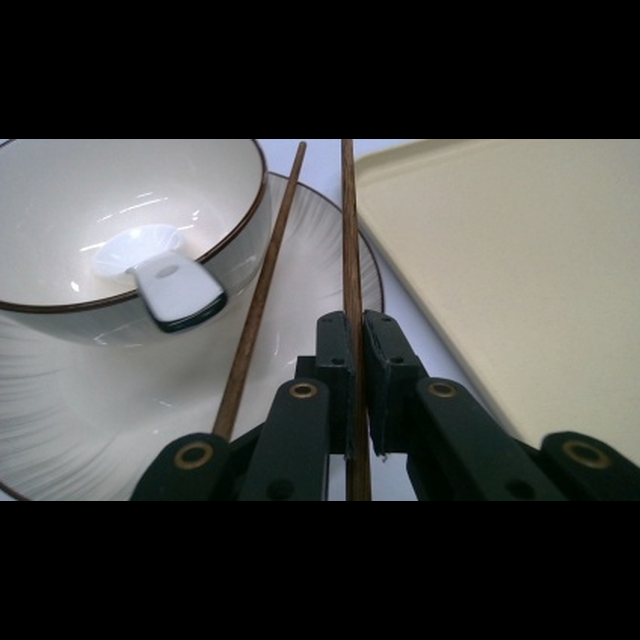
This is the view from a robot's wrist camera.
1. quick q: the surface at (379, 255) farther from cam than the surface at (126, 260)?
yes
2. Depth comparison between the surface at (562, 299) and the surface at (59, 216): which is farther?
the surface at (562, 299)
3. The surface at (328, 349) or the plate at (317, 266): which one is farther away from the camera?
the plate at (317, 266)
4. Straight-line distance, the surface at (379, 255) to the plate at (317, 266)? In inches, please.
approx. 1.7 inches
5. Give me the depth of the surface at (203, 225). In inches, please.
approx. 6.7 inches
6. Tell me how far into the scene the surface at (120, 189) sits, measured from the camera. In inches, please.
approx. 6.2 inches
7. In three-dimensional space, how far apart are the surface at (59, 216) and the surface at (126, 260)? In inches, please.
approx. 1.2 inches
